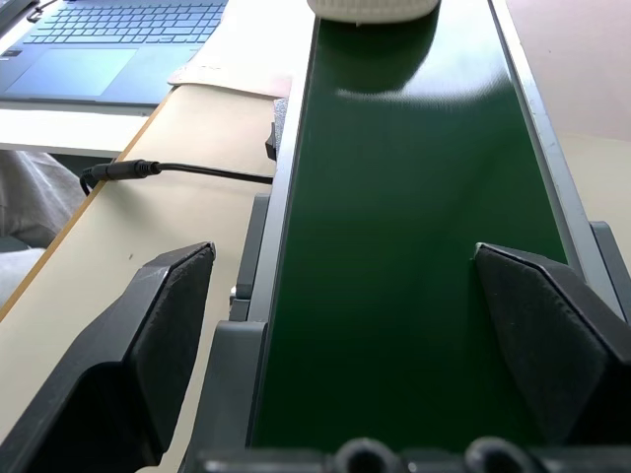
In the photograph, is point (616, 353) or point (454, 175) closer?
point (616, 353)

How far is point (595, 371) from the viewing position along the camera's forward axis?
0.06 metres

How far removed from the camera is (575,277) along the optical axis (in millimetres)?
74

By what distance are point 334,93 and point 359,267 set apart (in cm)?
7.7

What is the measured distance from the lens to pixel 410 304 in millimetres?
102

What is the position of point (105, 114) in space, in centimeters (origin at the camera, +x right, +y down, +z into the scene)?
(-23.1, -13.4, 41.5)

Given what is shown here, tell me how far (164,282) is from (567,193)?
0.385 ft

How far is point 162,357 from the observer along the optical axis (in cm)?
6.8

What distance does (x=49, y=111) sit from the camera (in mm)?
435

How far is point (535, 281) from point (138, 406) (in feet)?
0.25

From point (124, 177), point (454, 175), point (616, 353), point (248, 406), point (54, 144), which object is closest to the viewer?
point (616, 353)

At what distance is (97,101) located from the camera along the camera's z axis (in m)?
0.42

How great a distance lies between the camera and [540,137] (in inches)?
5.19

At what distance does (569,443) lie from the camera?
0.07 m

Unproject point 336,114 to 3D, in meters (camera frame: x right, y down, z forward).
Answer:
(0.007, -0.046, 0.143)

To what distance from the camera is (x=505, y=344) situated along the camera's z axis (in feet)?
0.29

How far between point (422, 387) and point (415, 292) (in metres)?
0.02

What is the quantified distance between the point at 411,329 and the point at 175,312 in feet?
0.19

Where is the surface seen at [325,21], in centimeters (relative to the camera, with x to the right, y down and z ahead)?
(0.4, -10.0, 17.7)

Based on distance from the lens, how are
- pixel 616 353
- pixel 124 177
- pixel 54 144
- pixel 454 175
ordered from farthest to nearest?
1. pixel 54 144
2. pixel 124 177
3. pixel 454 175
4. pixel 616 353

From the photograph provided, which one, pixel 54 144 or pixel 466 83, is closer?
pixel 466 83

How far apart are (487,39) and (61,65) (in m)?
0.53

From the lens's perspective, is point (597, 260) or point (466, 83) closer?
point (597, 260)
